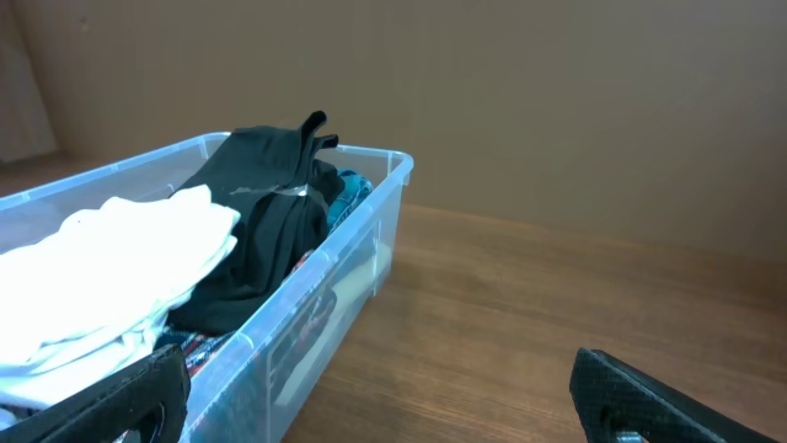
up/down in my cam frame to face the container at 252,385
down

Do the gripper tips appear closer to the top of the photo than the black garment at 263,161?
no

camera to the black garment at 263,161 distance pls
0.427 m

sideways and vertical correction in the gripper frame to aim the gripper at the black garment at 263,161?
0.137 m left / 0.049 m down

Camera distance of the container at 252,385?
0.200 m

